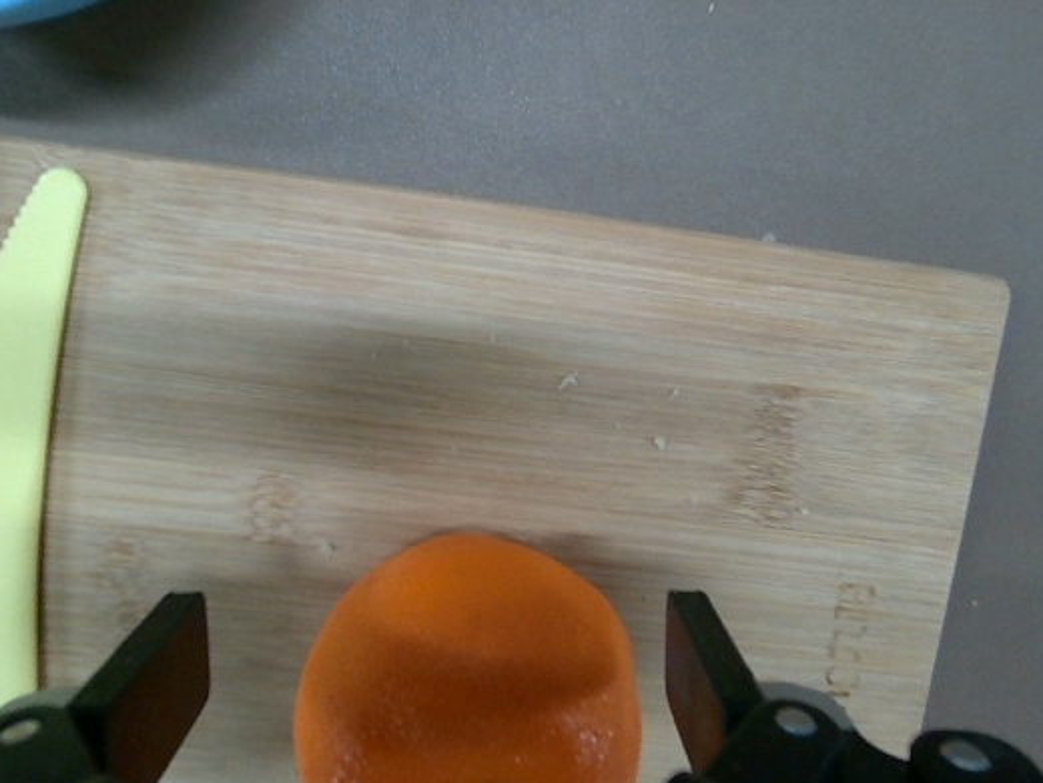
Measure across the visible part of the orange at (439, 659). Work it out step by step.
Physical size ≈ 6.9 cm
Edges: (307, 659), (632, 659)
Size in pixels = 632 − 307 = 325 px
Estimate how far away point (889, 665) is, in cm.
20.6
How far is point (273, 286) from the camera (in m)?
0.187
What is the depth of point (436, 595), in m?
0.162
